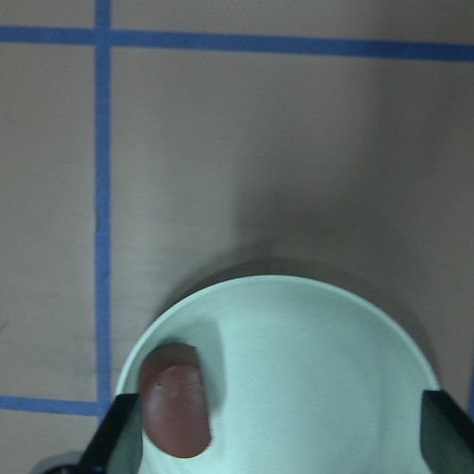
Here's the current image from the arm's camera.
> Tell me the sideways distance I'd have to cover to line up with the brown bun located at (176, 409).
5.0 cm left.
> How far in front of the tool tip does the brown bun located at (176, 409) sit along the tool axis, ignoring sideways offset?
9.3 cm.
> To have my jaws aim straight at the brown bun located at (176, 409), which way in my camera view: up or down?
Down.
